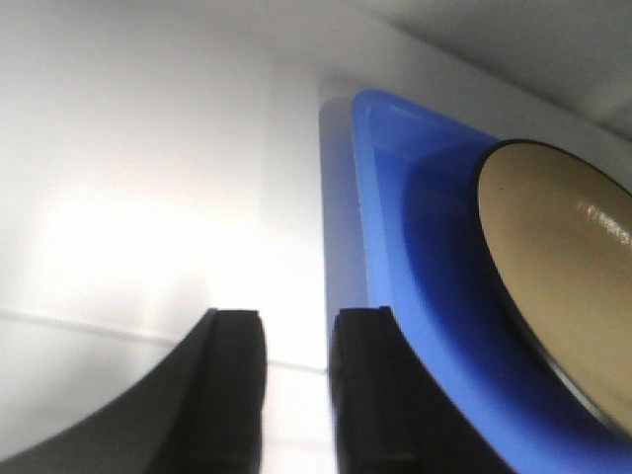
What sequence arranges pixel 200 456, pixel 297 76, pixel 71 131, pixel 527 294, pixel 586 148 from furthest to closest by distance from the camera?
pixel 586 148
pixel 297 76
pixel 527 294
pixel 71 131
pixel 200 456

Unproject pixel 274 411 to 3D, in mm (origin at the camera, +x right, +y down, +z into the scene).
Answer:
(-13, 85, 214)

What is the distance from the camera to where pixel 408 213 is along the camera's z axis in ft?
1.066

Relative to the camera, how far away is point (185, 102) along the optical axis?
0.984 feet

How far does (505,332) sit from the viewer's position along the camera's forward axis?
0.989 feet

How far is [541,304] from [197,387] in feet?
0.892

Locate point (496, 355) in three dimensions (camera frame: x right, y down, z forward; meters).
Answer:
(0.113, 0.082, 0.288)

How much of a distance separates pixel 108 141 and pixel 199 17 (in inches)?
5.69

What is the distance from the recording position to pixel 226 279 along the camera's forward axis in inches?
9.53

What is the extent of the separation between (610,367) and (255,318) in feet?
0.912

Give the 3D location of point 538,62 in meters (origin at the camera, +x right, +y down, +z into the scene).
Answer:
(0.240, -0.157, 0.502)

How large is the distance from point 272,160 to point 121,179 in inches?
3.63

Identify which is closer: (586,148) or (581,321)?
(581,321)

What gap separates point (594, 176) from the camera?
36.6 centimetres

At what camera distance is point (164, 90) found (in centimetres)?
29.8

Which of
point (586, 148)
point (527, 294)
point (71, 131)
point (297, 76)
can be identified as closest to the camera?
point (71, 131)

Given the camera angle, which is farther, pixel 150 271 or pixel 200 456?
pixel 150 271

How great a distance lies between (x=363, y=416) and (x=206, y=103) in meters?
0.264

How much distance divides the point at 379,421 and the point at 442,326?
22.3 cm

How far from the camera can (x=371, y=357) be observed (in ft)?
0.290

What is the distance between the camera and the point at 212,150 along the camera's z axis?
28.8 cm

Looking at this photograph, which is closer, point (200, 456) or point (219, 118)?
point (200, 456)

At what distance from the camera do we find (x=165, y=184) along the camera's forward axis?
25.9cm
